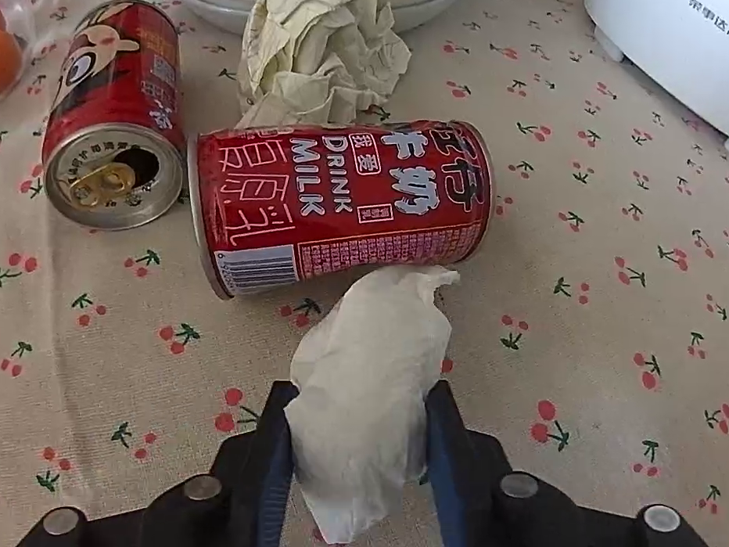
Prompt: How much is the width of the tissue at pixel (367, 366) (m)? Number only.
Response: 0.029

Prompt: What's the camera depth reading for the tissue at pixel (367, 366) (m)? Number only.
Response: 0.107

